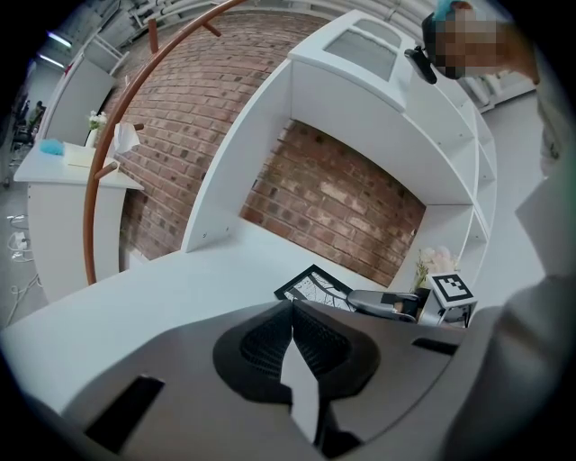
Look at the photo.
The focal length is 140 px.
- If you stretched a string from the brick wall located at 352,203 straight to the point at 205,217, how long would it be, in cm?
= 53.4
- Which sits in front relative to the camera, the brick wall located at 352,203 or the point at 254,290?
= point at 254,290
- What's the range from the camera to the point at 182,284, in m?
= 0.175
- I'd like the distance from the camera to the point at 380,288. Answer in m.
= 0.511
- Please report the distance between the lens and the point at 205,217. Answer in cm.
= 26.8
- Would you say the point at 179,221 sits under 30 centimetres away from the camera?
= No.
